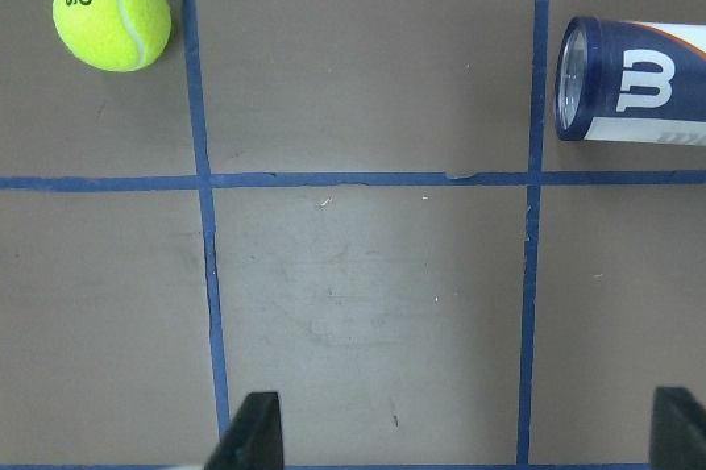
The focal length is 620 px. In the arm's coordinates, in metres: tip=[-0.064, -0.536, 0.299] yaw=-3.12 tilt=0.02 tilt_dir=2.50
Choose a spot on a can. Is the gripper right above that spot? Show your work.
Can: pixel (652, 82)
Spot straight below the gripper: (441, 216)
Offset right in the image ≈ 0.118 m
Offset up in the image ≈ 0.089 m
Image right, in the arm's axes = (cos(yaw), sin(yaw)) = (cos(-3.12), sin(-3.12)) = (-1.000, -0.022)
Image up, in the arm's axes = (-sin(yaw), cos(yaw)) = (0.022, -1.000)
Move = offset right * image right + offset up * image up = 0.118 * (-1.000, -0.022) + 0.089 * (0.022, -1.000) = (-0.116, -0.092) m
Goal = tip + move = (-0.064, -0.536) + (-0.116, -0.092) = (-0.180, -0.628) m
Length of the move = sqrt((-0.116)^2 + (-0.092)^2) = 0.148 m
Lined up (within 0.02 m)? 0.148 >= 0.02, so no
